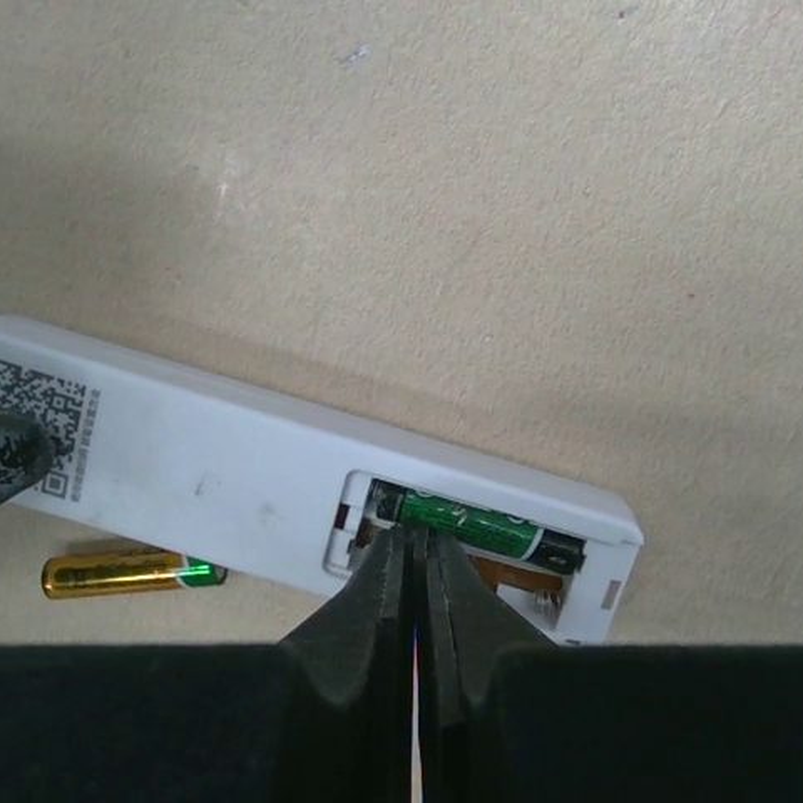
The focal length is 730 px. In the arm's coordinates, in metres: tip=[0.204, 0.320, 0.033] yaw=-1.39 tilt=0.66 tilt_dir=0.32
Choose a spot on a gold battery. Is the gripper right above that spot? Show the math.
Gold battery: at (144, 569)
Where the gripper would land: (427, 510)
Offset right in the image ≈ -0.065 m
Offset up in the image ≈ -0.013 m
Image right, in the arm's axes = (cos(yaw), sin(yaw)) = (cos(-1.39), sin(-1.39)) = (0.180, -0.984)
Image up, in the arm's axes = (-sin(yaw), cos(yaw)) = (0.984, 0.180)
Move = offset right × image right + offset up × image up = -0.065 × (0.180, -0.984) + (-0.013) × (0.984, 0.180) = (-0.024, 0.062) m
New position = tip + move = (0.204, 0.320) + (-0.024, 0.062) = (0.180, 0.382) m
Distance to move = √((-0.024)² + 0.062²) = 0.066 m
Lined up (within 0.02 m)? 0.066 ≥ 0.02, so no
